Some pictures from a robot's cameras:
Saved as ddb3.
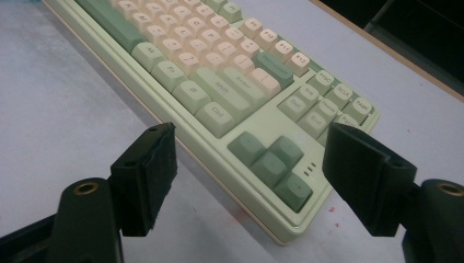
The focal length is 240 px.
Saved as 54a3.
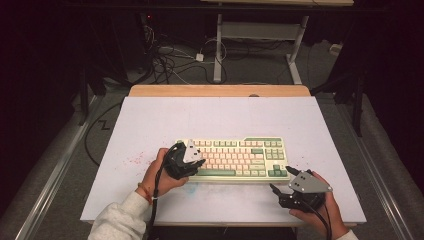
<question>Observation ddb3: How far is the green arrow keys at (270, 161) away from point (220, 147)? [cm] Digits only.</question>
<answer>3.2</answer>
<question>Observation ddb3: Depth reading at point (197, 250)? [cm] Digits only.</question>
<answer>13.0</answer>
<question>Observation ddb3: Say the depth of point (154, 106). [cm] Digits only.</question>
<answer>16.3</answer>
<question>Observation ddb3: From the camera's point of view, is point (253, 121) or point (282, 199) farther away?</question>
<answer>point (253, 121)</answer>
